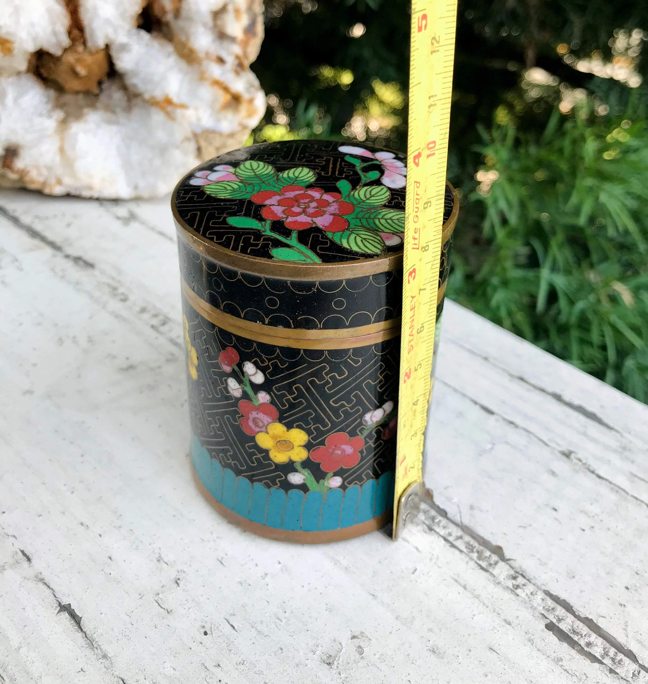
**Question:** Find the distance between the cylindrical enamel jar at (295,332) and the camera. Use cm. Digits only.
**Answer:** 24.9

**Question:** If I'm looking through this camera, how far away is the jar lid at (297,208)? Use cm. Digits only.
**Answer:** 25.8

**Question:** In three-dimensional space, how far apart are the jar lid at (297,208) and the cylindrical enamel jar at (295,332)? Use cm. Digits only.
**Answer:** 3.2

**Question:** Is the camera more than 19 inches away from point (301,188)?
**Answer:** Nope.

